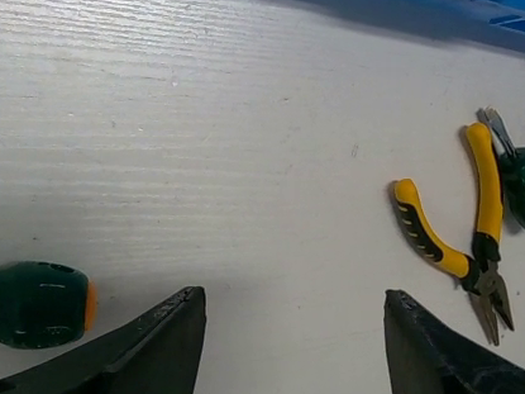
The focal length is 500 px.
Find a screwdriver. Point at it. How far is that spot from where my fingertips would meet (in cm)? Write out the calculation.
Where the fingertips would meet: pixel (292, 300), depth ≈ 14.9 cm
Screwdriver: pixel (25, 303), depth ≈ 18.3 cm
Forward = object depth - fingertip depth = 18.3 - 14.9 = 3.4 cm
Right of the fingertips ≈ -10.1 cm
Down from the fingertips ≈ 0.5 cm
Distance = √(forward² + right² + down²) = √(3.4² + (-10.1)² + 0.5²) = 10.7 cm
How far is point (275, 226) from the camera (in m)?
0.257
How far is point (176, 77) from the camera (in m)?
0.215
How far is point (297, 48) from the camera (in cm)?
23.8
